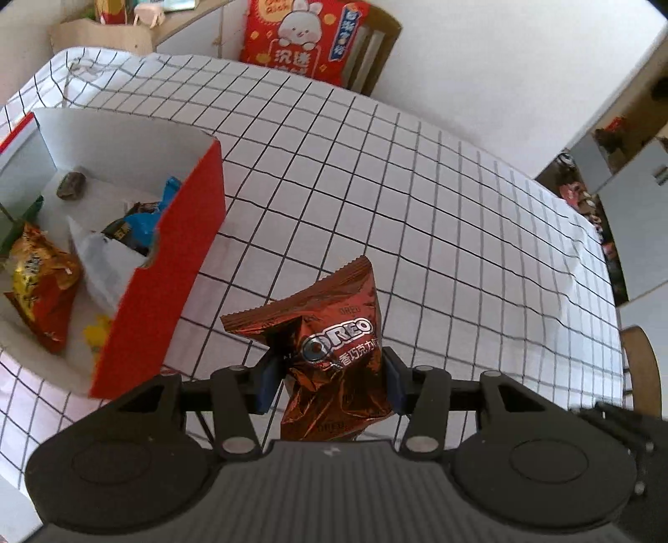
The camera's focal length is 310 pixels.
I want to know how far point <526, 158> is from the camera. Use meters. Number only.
1.076
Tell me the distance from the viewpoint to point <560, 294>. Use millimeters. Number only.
382
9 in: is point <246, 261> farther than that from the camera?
Yep
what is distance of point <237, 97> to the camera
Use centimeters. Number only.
39.4
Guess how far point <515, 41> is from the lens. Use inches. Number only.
26.1
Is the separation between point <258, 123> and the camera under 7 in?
Nope
